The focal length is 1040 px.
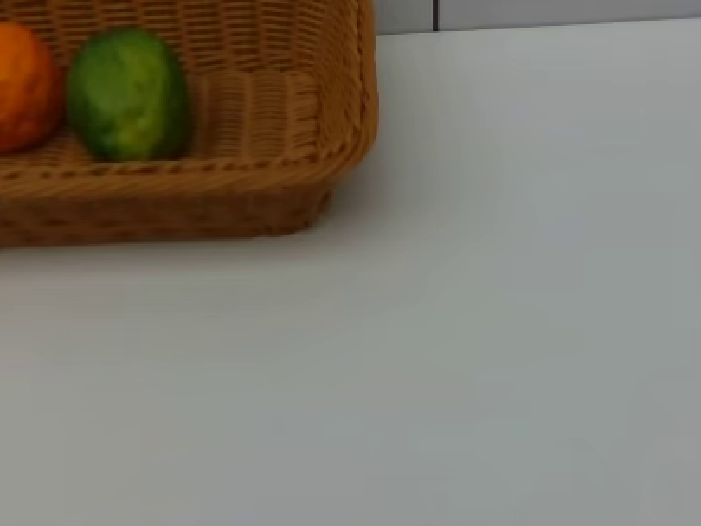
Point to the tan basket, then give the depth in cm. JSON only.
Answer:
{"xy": [106, 206], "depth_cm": 49.9}

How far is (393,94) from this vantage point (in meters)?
0.619

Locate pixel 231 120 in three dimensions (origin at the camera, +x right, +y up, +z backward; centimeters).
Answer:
(-6.7, 8.0, -59.2)

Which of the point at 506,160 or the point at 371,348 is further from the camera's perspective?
the point at 506,160

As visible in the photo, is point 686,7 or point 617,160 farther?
point 686,7

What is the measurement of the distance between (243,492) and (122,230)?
165 mm

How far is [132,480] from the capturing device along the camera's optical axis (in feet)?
1.422

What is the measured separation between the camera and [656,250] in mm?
509

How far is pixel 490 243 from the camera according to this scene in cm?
52.1

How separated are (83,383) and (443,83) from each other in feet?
0.922

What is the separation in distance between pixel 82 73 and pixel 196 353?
0.161m

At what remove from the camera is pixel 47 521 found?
42.2 centimetres

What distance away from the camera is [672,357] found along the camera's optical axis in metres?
0.459

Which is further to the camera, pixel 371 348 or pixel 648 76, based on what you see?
pixel 648 76

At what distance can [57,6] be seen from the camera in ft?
1.964

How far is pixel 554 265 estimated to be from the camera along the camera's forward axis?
19.93 inches

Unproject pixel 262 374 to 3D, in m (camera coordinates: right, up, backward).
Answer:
(-0.040, -0.050, -0.470)

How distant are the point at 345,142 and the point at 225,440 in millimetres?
149
